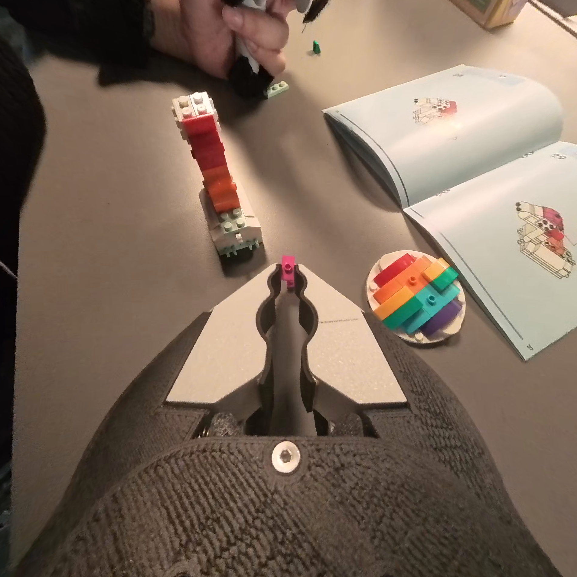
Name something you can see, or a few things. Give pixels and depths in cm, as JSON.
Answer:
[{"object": "pink plate", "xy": [287, 270], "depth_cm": 14.8}, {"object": "tower", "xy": [215, 180], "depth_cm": 14.8}]

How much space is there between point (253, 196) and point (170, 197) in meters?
0.064

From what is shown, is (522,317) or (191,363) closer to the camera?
(191,363)

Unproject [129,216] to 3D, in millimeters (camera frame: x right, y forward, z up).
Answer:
(-118, 182, 54)

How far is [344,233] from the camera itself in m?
0.179

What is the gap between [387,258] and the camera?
0.166 metres

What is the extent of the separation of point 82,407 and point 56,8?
0.367 meters

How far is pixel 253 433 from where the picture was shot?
0.133m

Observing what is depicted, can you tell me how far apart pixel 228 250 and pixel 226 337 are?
0.313ft

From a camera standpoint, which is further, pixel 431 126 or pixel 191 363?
pixel 431 126

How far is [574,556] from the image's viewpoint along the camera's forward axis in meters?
0.116

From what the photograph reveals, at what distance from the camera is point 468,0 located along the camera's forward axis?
0.927ft

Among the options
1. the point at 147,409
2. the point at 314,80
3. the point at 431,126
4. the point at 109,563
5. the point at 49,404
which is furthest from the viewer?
the point at 314,80

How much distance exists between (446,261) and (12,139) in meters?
0.344

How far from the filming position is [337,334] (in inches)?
3.36

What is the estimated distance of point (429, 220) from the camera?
18.0 centimetres

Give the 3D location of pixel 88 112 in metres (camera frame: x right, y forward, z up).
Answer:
(-0.180, 0.220, 0.159)

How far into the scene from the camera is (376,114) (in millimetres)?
213
